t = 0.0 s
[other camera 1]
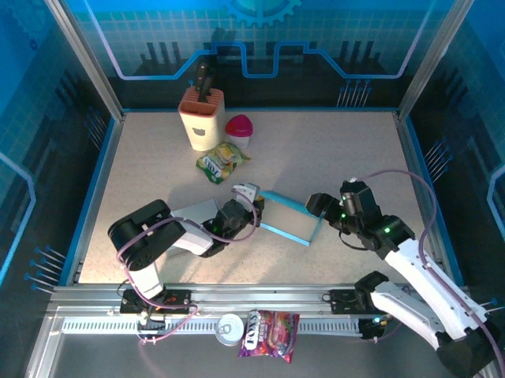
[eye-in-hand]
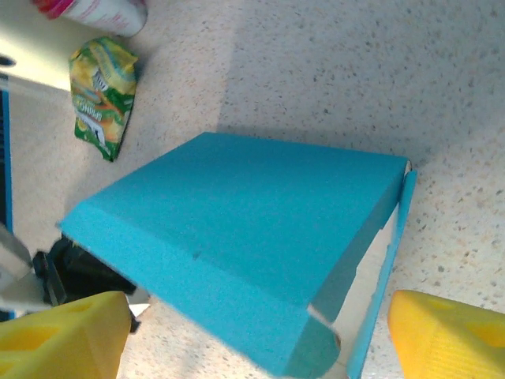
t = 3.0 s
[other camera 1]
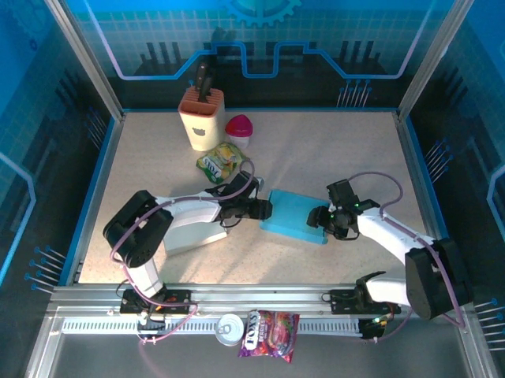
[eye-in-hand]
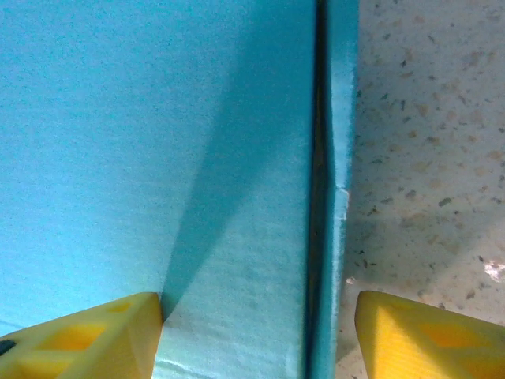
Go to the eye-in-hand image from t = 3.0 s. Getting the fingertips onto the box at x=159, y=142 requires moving 31 mm to the left, 44 mm up and 23 mm forward.
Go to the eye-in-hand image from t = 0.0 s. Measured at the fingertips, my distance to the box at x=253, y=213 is 85 mm.
